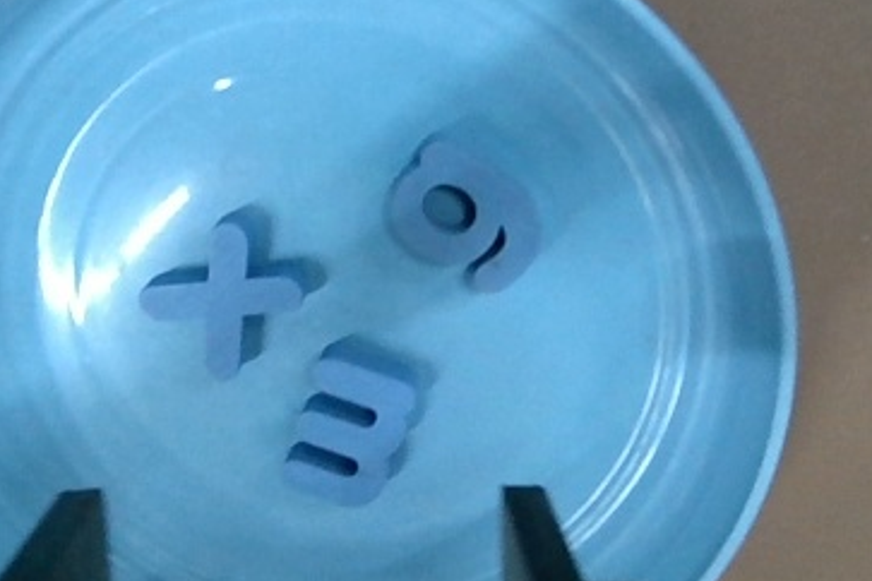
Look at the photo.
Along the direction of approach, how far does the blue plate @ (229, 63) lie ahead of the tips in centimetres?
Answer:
4.7
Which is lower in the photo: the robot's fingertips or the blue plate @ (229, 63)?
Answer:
the robot's fingertips
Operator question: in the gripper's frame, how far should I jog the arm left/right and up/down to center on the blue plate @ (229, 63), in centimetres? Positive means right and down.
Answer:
(-1.8, -8.0)
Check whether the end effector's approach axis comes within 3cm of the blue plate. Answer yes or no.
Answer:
no
